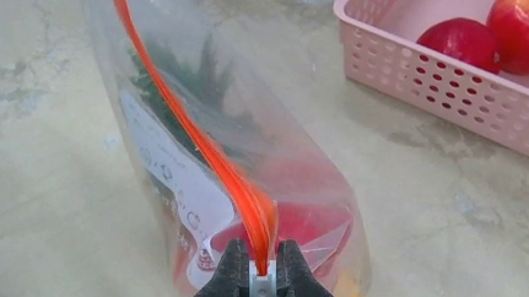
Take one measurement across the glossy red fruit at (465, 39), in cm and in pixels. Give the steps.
Physical size ≈ 5.7 cm
Edge pixels: (432, 26), (497, 52)
Apparent size = √((497 - 432)² + (52 - 26)²) = 70 px
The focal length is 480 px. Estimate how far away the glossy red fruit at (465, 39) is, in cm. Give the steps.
Distance = focal length × physical size / apparent size = 480 × 5.7 / 70 = 39.1 cm
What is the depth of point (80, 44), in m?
0.529
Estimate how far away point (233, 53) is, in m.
0.502
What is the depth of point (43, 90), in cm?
50.5
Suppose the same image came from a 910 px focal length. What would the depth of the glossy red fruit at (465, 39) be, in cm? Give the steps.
Distance = focal length × physical size / apparent size = 910 × 5.7 / 70 = 74.1 cm
